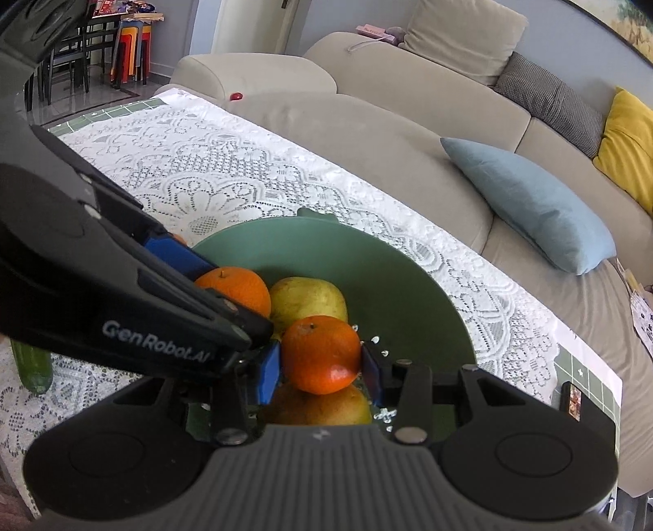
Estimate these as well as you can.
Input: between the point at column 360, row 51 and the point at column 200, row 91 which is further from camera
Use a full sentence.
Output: Looking at the point at column 360, row 51 and the point at column 200, row 91, the one further back is the point at column 360, row 51.
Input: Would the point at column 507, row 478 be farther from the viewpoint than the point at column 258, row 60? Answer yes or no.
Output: No.
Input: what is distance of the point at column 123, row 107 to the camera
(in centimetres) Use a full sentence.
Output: Measured from the camera, the point at column 123, row 107 is 52.2 centimeters away.
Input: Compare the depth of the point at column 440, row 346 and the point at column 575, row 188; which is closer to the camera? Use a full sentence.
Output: Out of the point at column 440, row 346 and the point at column 575, row 188, closest to the camera is the point at column 440, row 346.
